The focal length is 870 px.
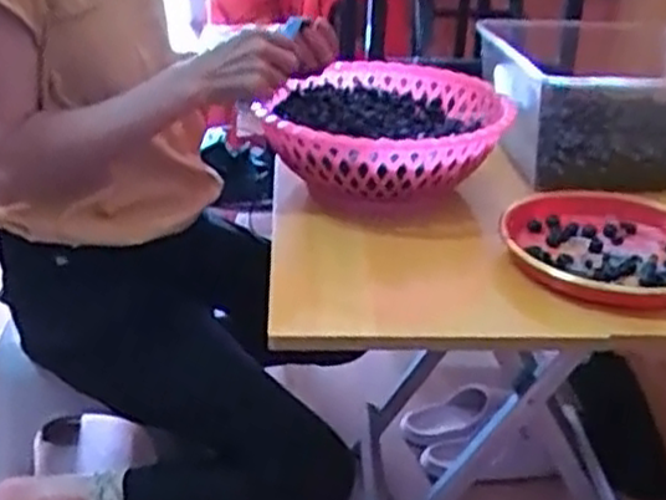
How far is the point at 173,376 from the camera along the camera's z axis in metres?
1.04

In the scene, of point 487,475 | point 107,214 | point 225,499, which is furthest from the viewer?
point 487,475

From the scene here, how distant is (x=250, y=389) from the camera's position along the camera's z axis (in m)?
1.05

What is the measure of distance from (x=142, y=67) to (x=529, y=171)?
0.48 metres

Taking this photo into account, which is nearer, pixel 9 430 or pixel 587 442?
pixel 9 430

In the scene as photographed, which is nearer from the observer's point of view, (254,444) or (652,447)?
(254,444)

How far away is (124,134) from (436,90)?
0.40 metres

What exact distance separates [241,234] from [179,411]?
0.960 feet

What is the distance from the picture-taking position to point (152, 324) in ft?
3.37

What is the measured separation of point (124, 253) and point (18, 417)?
27.8 centimetres

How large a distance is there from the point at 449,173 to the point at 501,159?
0.597 ft

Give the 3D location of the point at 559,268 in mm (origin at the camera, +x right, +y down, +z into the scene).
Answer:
(225, 18, 858)

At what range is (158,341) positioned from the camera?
3.387 feet

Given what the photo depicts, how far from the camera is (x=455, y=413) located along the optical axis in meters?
1.45

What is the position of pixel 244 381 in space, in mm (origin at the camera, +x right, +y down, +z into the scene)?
(-107, 158, 1049)

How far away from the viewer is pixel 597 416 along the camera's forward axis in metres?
1.46

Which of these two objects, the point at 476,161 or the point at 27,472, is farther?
the point at 27,472

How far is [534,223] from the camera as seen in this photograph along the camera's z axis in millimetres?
958

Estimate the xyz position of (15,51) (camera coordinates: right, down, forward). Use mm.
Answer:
(-295, -184, 812)

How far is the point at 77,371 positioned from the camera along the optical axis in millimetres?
1031

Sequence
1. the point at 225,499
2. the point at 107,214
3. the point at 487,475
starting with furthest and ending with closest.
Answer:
the point at 487,475, the point at 225,499, the point at 107,214

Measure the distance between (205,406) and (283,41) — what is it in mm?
439

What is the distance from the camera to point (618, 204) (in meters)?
0.96
